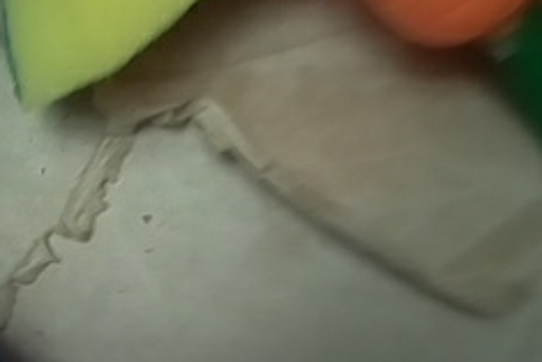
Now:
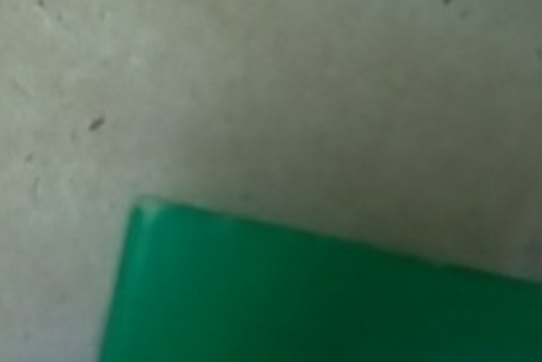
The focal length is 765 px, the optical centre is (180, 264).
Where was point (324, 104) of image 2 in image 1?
[300, 348]
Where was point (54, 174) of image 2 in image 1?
out of view
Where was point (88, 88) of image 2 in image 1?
[206, 356]
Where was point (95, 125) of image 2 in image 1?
out of view
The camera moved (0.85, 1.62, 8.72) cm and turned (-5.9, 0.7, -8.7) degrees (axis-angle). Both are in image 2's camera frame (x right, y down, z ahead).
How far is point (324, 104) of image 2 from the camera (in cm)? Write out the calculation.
In image 1: (300, 348)
Lens distortion: small
With the camera's turn undone = (300, 348) rotated by (5.9, -0.7, 8.7) degrees = (282, 285)
Shift in y = 285 − 104 = 181 px
Pixels from centre = 285 − 264 = 21 px
Depth = (focal length × move down − pixels from centre × move ahead) / shift = (765 × 1.62 − 21 × 8.72) / 181 = (1239.3 − 183.12) / 181 = 1056.18 / 181 = 5.8 cm
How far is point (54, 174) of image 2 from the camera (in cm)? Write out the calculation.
In image 1: out of view, so can't triangulate
Estimated depth ≈ 5.8 cm
